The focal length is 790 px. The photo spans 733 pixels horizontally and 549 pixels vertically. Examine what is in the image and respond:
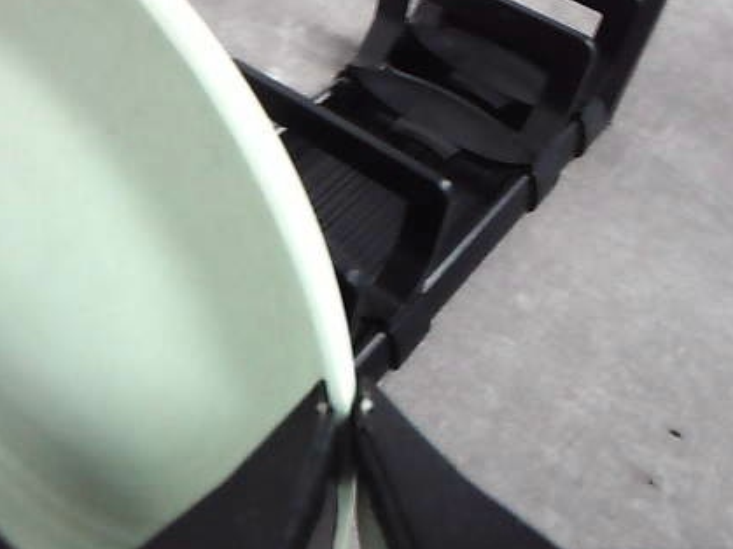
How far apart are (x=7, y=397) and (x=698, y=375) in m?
0.26

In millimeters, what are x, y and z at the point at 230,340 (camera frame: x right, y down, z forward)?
(-26, 13, 151)

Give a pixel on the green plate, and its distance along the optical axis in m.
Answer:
(35, 229), 0.165 m

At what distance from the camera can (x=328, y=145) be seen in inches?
11.45

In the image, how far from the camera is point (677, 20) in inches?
19.56

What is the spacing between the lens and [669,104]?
0.44m

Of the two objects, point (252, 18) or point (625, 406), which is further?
point (252, 18)

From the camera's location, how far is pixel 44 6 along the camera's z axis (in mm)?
139

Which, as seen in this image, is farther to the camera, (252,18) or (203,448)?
(252,18)

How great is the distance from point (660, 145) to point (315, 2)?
0.696ft

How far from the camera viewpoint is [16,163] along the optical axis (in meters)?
0.16

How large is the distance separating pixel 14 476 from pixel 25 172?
82mm

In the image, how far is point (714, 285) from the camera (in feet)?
1.17

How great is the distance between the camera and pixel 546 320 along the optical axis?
0.34 meters

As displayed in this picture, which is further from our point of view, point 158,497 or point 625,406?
point 625,406

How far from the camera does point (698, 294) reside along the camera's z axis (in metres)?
0.35

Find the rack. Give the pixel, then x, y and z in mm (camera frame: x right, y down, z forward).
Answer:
(506, 56), at (68, -106, 383)

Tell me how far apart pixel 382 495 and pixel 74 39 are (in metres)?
0.10

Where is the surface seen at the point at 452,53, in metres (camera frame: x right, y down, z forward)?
(0.044, -0.113, 0.404)
